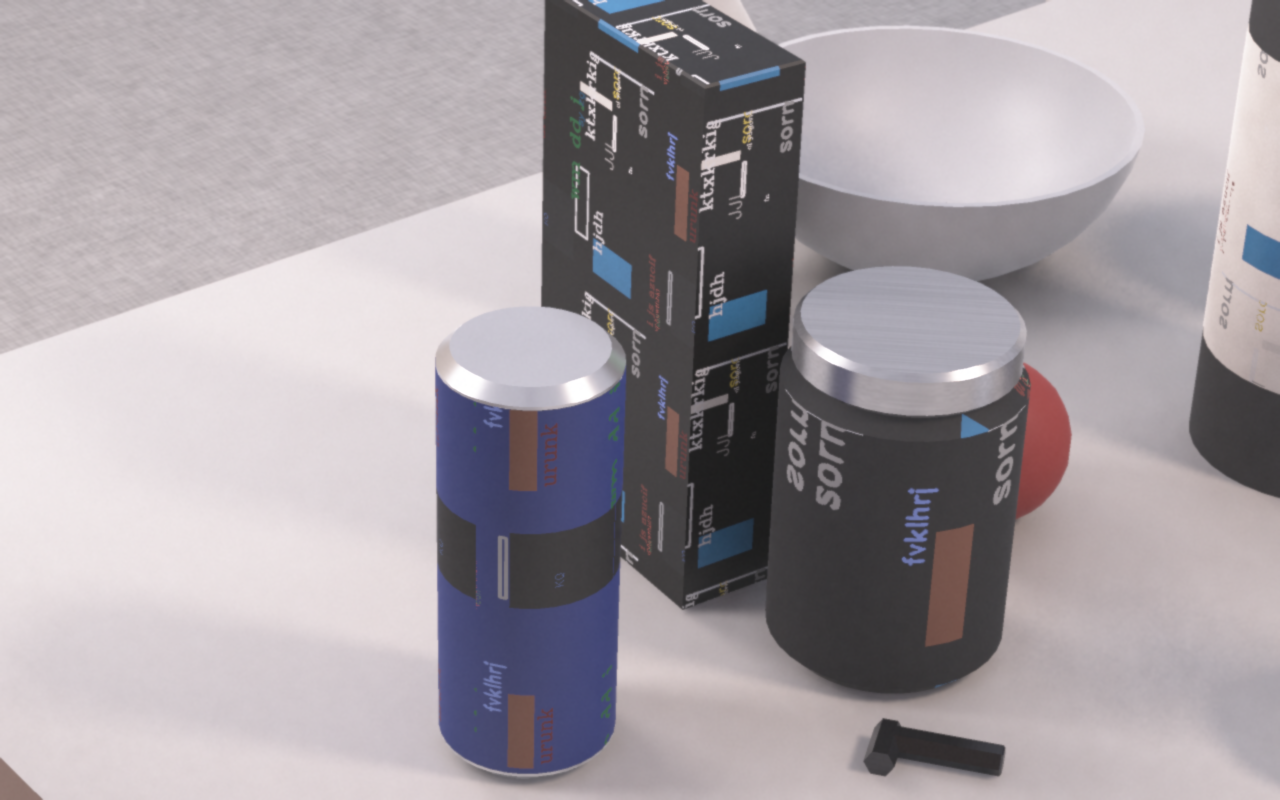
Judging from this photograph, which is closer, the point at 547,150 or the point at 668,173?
the point at 668,173

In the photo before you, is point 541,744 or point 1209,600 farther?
point 1209,600

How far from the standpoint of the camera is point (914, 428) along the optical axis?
0.82 m

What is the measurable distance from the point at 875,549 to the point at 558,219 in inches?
6.11

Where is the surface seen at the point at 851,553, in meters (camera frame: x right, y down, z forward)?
(0.063, 0.046, 0.845)

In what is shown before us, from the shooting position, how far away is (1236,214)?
953 mm

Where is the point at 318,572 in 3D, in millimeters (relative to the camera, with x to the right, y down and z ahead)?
(-105, 56, 923)

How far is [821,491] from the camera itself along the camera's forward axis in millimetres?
842

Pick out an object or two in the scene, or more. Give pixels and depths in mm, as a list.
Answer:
- hex key [930,750]: 841 mm
- jar [896,478]: 828 mm

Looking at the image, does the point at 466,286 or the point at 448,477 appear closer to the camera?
the point at 448,477

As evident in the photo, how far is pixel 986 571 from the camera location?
2.813 feet

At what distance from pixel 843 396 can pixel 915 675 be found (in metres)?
0.10

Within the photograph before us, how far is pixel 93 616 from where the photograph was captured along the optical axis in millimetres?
898

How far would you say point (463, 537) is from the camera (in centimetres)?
79.4

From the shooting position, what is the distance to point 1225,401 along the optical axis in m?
0.98

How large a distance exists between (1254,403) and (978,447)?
0.18m

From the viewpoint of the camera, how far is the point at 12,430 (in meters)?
0.99

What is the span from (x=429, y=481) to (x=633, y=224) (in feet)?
0.49
